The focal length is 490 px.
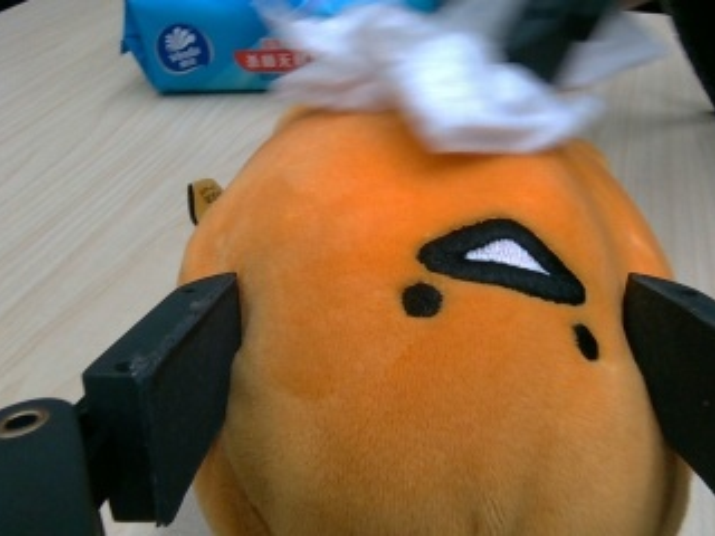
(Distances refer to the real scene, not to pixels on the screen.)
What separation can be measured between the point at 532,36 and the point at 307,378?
0.089 metres

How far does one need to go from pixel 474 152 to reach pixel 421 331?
0.050 m

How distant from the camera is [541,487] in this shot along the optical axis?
6.5cm

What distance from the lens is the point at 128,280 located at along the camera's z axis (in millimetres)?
214

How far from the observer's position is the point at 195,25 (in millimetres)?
292

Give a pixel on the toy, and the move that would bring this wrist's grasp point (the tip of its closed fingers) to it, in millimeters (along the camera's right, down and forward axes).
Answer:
(427, 336), offset (-6, 3, -39)

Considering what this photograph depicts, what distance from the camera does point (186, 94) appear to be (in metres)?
0.330

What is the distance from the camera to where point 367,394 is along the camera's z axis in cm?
7.2

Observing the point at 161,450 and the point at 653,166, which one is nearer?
the point at 161,450

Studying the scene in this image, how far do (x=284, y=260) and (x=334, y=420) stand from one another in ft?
0.094

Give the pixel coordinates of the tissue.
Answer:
[461,79]

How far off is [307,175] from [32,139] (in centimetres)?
29.0

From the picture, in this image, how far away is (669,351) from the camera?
2.86 inches

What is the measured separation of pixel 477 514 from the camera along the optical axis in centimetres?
6.5

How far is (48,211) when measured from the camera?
0.254m

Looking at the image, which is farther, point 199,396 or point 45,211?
point 45,211

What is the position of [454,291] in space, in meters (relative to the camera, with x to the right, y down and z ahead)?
(0.015, 0.004, 0.076)

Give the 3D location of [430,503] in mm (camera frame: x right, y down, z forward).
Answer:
(10, 32, 65)

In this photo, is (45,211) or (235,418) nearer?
(235,418)

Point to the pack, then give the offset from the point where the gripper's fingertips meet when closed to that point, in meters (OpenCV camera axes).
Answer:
(204, 45), offset (-0.109, -0.142, 0.186)
